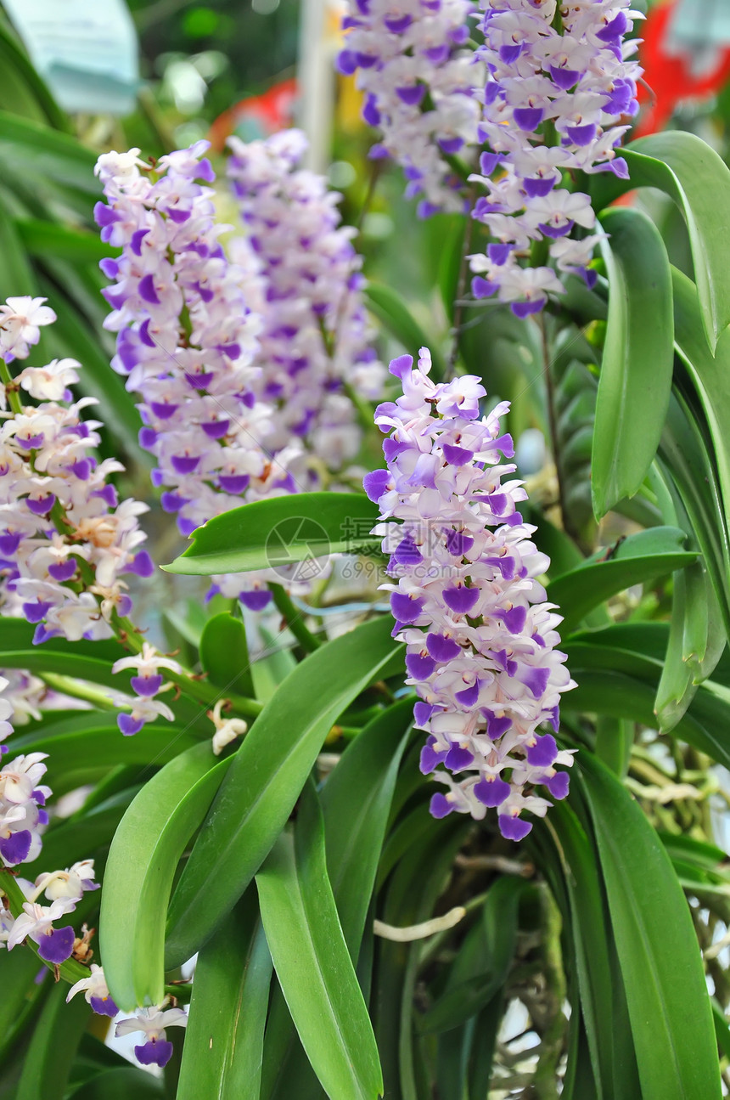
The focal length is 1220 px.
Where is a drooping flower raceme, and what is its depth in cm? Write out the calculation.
Location: (470, 600)
Endpoints: (421, 349), (513, 837)
Size in pixels = √((513 - 421)² + (837 - 349)²) = 497 px
Real size ≈ 17.3 cm
Depth = focal length × real size / size in pixels = 1220 × 17.3 / 497 = 42.5 cm
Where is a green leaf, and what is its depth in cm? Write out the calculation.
Location: (271, 780)
Endpoints: (168, 965), (383, 618)
Size in pixels = √((383 - 168)² + (965 - 618)²) = 408 px
Real size ≈ 16.2 cm
Depth = focal length × real size / size in pixels = 1220 × 16.2 / 408 = 48.4 cm
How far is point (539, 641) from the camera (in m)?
0.434
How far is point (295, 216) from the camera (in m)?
0.663
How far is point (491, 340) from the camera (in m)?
0.694
